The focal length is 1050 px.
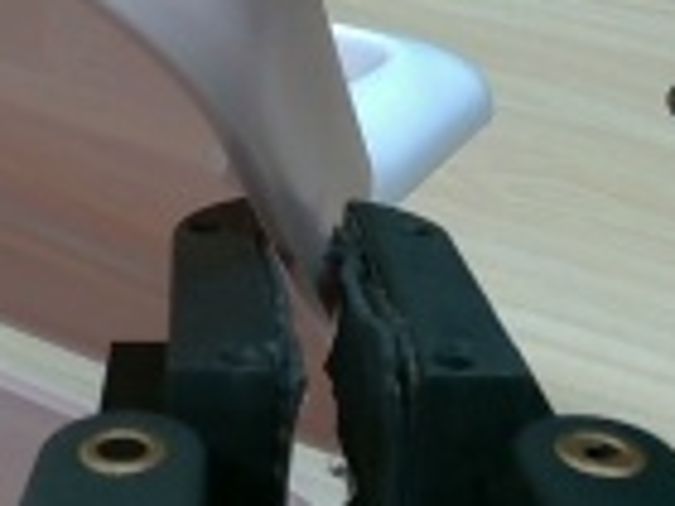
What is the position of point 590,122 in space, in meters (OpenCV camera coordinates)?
(0.109, -0.058, 0.476)

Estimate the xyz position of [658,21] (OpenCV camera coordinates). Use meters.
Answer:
(0.154, -0.113, 0.530)

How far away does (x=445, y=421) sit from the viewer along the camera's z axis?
7.7 cm

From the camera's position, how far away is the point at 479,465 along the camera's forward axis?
78mm

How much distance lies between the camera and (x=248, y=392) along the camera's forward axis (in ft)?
0.253

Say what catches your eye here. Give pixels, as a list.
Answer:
- white handle [407,89]

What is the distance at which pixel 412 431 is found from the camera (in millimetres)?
77

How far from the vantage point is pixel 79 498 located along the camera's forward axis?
6.4cm

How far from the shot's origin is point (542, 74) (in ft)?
1.641

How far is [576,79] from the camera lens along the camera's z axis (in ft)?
1.634

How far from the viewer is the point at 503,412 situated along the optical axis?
0.254 feet
